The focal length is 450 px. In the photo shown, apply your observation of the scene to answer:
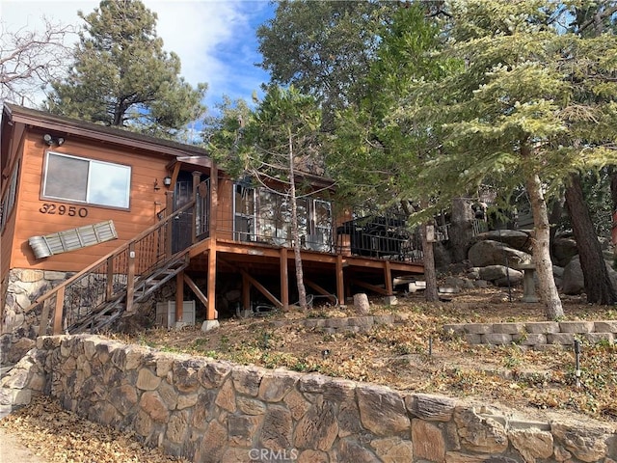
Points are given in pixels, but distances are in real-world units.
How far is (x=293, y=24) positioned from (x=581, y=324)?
14158 millimetres

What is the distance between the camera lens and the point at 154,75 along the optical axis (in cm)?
2081

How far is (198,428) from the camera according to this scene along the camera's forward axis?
13.4 feet

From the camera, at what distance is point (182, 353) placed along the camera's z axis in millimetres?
5113

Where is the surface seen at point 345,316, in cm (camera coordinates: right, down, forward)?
(61, 140, 739)

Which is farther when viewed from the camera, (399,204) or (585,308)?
(399,204)

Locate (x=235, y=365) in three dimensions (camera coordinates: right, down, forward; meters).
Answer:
(-0.68, 1.26, 4.24)

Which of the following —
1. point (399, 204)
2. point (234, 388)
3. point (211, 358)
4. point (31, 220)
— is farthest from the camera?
point (399, 204)

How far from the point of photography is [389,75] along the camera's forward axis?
8336mm

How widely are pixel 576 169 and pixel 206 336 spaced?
5.88 metres

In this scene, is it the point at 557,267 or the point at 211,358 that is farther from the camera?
the point at 557,267

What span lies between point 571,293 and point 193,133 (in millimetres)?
21037

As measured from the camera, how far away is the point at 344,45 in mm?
14531

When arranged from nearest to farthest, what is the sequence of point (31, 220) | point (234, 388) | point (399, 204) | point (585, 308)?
point (234, 388) < point (585, 308) < point (31, 220) < point (399, 204)

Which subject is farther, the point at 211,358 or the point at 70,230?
the point at 70,230

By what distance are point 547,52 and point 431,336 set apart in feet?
12.8

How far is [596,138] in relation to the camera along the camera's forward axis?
5.55 meters

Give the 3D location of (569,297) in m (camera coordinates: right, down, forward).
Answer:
(5.49, 1.39, 9.50)

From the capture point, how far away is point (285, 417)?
355cm

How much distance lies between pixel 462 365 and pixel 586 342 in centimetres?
146

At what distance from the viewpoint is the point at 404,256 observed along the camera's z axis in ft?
41.4

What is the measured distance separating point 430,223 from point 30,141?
8.69 metres

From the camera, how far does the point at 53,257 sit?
8.97 meters
